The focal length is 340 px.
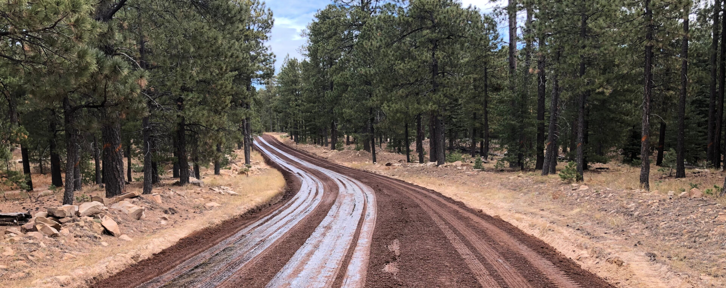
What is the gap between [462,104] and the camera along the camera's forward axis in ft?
93.1

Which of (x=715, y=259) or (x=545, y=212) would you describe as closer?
(x=715, y=259)

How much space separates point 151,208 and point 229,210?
90.9 inches

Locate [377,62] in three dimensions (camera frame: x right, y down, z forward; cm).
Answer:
(109, -605, 2548)

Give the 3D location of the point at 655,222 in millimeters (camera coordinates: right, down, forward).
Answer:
(6633, 1788, 7754)

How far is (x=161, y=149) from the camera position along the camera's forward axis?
16.8m

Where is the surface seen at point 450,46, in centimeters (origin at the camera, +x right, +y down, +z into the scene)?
(524, -580, 2036)

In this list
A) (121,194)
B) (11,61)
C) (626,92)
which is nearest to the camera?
(11,61)

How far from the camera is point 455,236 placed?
7.71m

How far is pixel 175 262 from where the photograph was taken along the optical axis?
6.48 metres

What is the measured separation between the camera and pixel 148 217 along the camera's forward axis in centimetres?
998

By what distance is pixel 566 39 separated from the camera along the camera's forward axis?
1546 cm

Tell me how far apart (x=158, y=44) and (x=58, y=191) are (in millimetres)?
10764

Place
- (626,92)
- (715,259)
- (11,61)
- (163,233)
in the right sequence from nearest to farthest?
1. (715,259)
2. (11,61)
3. (163,233)
4. (626,92)

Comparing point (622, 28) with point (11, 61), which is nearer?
point (11, 61)

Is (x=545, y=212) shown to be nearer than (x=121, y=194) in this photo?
Yes

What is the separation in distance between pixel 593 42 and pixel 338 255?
14.8 meters

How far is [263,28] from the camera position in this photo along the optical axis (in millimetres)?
29984

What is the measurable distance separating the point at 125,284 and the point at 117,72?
4.99 m

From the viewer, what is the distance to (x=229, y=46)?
52.1 ft

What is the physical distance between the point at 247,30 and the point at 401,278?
83.7 feet

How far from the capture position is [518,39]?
19500 millimetres

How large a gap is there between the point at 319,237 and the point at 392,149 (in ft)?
129
